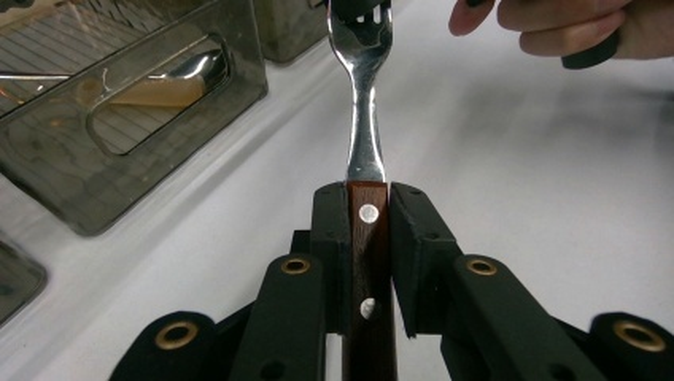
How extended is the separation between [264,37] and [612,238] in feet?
0.838

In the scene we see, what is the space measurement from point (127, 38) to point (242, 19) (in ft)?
0.515

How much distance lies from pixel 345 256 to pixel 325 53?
0.804 ft

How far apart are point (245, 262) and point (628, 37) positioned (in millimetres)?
237

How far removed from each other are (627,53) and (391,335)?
21.6 centimetres

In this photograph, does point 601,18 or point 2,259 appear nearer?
point 2,259

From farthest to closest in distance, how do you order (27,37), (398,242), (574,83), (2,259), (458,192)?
(27,37), (574,83), (458,192), (2,259), (398,242)

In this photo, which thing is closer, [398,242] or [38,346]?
[398,242]

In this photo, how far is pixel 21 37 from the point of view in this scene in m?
0.293

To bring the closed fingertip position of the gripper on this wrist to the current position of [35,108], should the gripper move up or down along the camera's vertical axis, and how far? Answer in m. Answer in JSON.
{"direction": "up", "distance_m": 0.039}

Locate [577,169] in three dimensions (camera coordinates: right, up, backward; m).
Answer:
(0.150, 0.013, -0.213)

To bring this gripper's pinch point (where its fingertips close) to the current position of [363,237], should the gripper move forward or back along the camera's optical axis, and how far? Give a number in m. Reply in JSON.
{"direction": "back", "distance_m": 0.019}

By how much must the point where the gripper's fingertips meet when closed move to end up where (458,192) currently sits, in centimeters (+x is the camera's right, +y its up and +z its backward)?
(6.1, 0.6, -8.8)

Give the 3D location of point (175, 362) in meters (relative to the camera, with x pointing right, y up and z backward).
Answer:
(-0.024, -0.026, -0.051)

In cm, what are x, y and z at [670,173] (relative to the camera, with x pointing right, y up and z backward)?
(20.5, 1.0, -21.1)

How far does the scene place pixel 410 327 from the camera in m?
0.080

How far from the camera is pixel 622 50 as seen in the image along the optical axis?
0.631ft

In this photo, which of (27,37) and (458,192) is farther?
(27,37)

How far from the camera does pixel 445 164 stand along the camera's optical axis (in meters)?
0.214

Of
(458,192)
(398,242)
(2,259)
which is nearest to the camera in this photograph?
(398,242)

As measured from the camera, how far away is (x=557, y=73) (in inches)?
10.66

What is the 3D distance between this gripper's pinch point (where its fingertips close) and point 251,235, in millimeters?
90

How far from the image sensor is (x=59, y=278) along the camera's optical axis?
16.8cm

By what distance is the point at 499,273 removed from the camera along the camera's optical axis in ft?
0.222

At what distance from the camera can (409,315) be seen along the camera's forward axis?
80 mm

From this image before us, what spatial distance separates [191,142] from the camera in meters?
0.207

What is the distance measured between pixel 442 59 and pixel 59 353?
304mm
